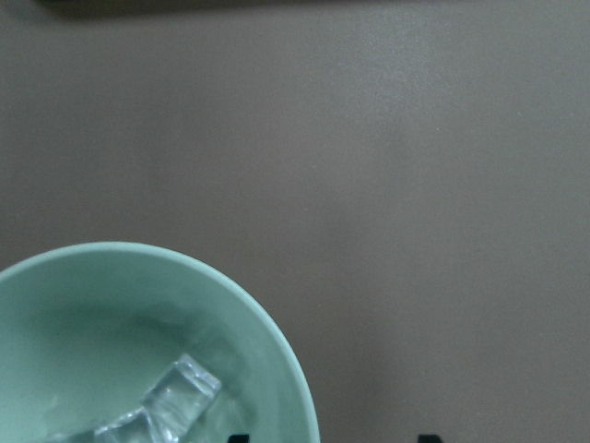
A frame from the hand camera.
Compare the depth of the point at (364, 78) and the bowl near (84, 315); which is closer to the camera? Reply in plain English. Comparing the point at (364, 78) and the bowl near (84, 315), the smaller distance from the camera belongs to the bowl near (84, 315).
the camera and the point at (504, 362) less than 89mm apart? Yes or no? no
In this picture, how far from the camera is the point at (409, 164) (mm)? Reply in plain English. The range from the camera to the point at (409, 164) is 208mm.
